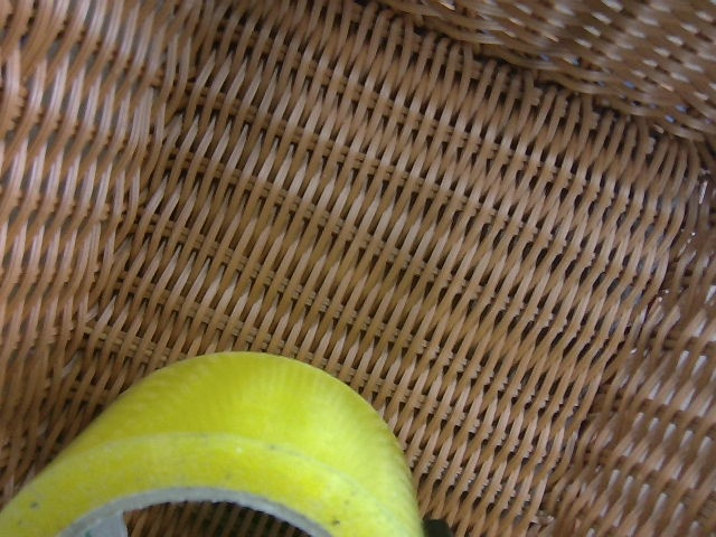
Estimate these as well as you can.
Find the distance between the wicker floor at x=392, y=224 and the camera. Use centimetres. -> 17.4 cm.
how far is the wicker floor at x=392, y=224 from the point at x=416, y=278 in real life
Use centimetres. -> 2.1 cm.
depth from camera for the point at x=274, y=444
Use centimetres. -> 11.0 cm.
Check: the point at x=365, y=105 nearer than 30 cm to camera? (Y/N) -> Y.
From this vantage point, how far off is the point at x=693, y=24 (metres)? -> 0.138 m.
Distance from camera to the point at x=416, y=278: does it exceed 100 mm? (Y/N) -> Y.
